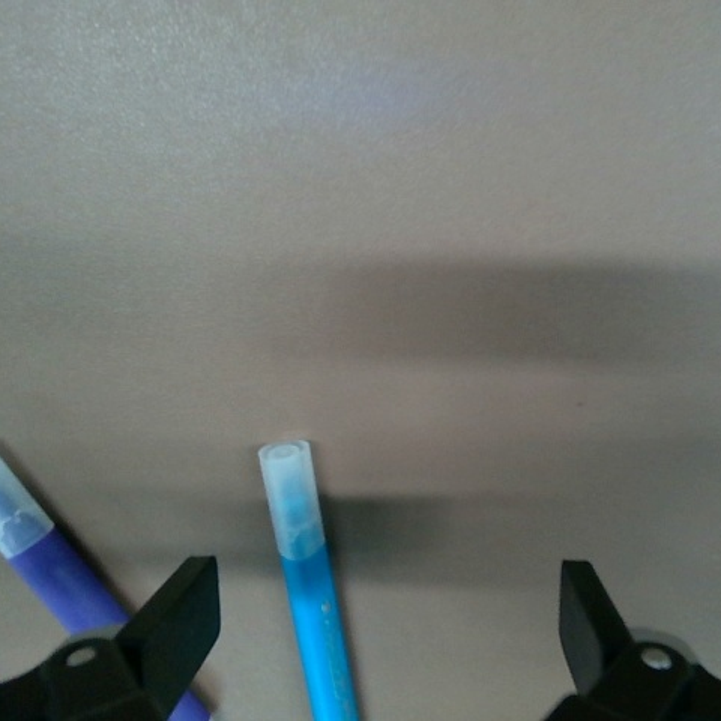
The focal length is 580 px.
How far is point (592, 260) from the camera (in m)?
0.173
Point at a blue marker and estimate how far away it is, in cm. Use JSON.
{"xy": [286, 461], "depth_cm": 18.0}
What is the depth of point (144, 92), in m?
0.154
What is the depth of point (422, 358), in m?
0.179
